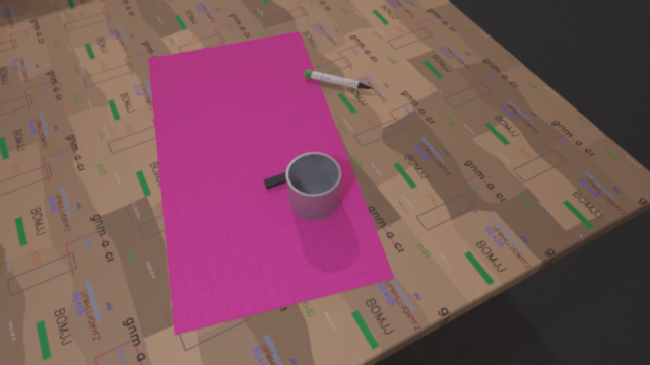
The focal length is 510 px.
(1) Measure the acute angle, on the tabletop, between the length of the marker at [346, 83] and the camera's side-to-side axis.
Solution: approximately 19 deg
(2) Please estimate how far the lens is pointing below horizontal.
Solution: approximately 53 deg
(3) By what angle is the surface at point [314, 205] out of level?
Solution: approximately 89 deg
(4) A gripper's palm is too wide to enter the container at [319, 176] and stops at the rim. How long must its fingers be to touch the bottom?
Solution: approximately 48 millimetres
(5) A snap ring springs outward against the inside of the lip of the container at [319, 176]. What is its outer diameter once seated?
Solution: approximately 63 millimetres
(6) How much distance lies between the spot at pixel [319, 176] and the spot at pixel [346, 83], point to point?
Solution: approximately 189 millimetres
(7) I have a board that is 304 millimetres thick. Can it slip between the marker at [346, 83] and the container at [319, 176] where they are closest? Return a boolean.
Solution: false
